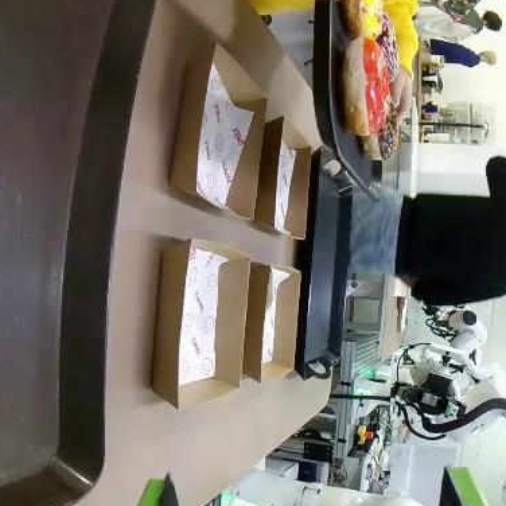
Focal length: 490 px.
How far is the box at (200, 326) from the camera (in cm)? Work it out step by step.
Real size ≈ 15.7 cm
Opposite edges: (194, 404), (207, 242)
Size in the image = √((207 − 194)² + (404 − 242)²) = 163 px
Depth = focal length × real size / size in the image = 490 × 15.7 / 163 = 47.2 cm
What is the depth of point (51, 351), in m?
0.28
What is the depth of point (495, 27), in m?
3.81
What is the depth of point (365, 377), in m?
2.96
